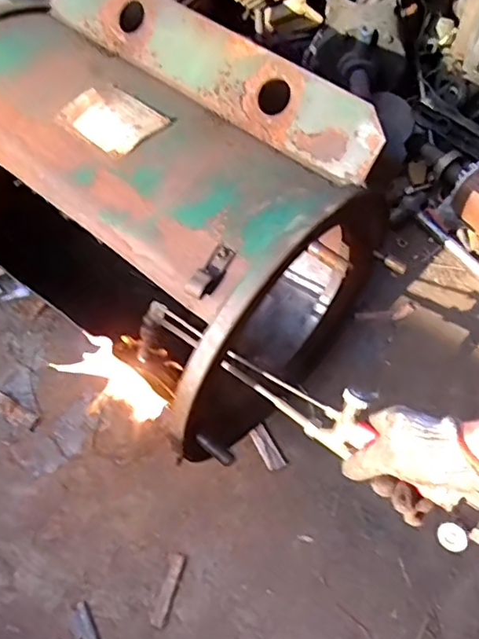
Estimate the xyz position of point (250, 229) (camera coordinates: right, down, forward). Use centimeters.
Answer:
(1.1, -8.4, 51.5)

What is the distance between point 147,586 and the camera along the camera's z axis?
2.507 ft

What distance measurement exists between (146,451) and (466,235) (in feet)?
2.091

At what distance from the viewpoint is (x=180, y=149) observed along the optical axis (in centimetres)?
57.1

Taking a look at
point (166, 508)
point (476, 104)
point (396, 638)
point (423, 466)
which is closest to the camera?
point (423, 466)

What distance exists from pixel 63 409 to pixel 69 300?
7.37 inches

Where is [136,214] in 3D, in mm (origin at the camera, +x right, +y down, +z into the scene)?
(-100, -104, 548)

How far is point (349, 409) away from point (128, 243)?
280 millimetres

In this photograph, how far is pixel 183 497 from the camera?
811 millimetres

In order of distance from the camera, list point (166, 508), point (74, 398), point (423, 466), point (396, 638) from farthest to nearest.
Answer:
point (74, 398), point (166, 508), point (396, 638), point (423, 466)

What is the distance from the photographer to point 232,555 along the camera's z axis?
0.774m

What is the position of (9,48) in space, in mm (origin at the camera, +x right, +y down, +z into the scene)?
(-275, -328, 679)

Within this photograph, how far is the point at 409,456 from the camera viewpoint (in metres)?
0.504

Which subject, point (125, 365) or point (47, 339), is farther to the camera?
point (47, 339)

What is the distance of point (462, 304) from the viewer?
0.903 metres

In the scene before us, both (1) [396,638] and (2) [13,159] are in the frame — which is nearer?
(2) [13,159]

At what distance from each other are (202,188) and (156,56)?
0.794 ft

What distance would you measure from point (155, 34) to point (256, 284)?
38.0 cm

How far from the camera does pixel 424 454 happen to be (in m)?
0.495

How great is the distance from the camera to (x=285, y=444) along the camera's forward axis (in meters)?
0.823

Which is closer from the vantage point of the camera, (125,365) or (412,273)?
(125,365)

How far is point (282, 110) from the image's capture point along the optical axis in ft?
1.955
